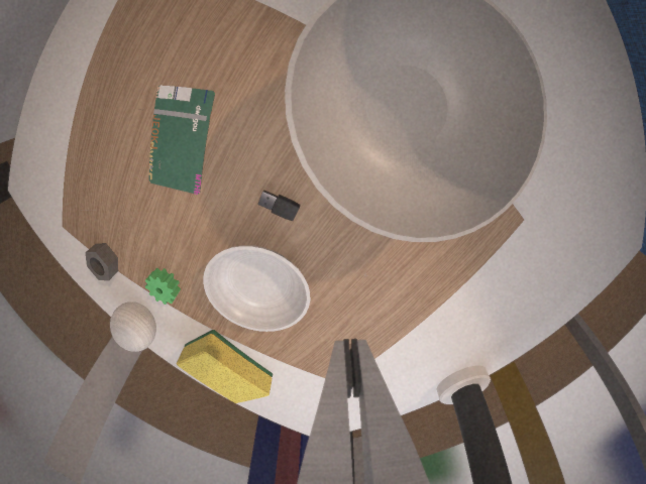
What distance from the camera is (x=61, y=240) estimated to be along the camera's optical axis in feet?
0.749

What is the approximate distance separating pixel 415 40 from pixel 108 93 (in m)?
0.253

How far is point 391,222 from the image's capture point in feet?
0.509

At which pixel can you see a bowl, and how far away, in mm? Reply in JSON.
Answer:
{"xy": [256, 288], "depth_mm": 242}

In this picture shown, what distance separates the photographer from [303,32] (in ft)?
0.311

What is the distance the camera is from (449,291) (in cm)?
24.6

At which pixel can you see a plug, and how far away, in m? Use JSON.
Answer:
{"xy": [279, 205], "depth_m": 0.196}

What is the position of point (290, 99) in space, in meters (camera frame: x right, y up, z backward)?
(-0.016, 0.068, -0.112)

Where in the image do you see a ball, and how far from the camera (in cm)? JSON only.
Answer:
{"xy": [132, 327], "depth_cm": 22.7}

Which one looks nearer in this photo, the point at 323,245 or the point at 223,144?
the point at 223,144

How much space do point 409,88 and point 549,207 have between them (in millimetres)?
193

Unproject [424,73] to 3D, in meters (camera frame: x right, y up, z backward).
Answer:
(0.071, 0.119, -0.147)

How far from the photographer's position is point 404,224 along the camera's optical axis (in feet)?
0.512

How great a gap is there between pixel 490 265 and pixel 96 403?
1.781 meters

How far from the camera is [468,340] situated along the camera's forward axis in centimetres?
29.0

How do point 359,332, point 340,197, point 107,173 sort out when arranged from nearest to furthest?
1. point 340,197
2. point 107,173
3. point 359,332

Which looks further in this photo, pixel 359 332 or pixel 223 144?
pixel 359 332

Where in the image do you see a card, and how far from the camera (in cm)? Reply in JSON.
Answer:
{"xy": [180, 137], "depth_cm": 17.5}

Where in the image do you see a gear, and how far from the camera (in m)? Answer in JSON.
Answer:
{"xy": [163, 285], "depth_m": 0.230}

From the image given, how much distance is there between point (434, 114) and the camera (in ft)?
0.531

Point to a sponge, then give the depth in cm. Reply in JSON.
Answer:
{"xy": [224, 368], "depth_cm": 26.1}

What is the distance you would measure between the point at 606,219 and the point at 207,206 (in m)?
0.472

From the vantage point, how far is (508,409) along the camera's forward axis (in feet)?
3.722
